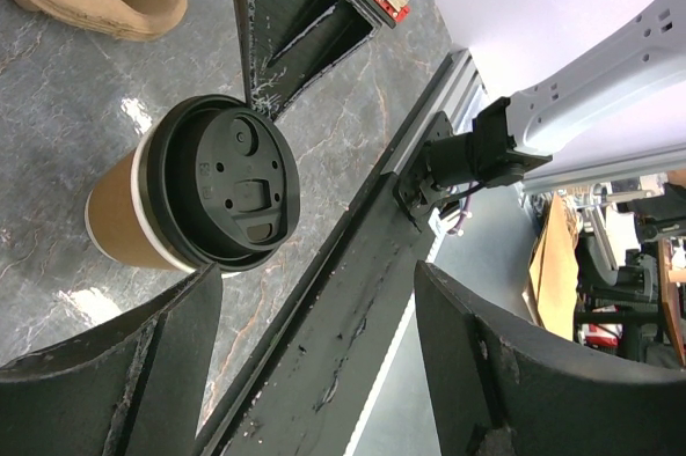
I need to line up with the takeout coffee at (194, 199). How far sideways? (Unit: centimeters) left by 5.3 centimeters
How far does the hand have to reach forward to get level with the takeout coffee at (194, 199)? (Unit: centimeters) 4.8 centimeters
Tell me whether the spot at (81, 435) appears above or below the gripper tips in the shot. below
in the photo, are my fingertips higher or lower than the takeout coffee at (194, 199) lower
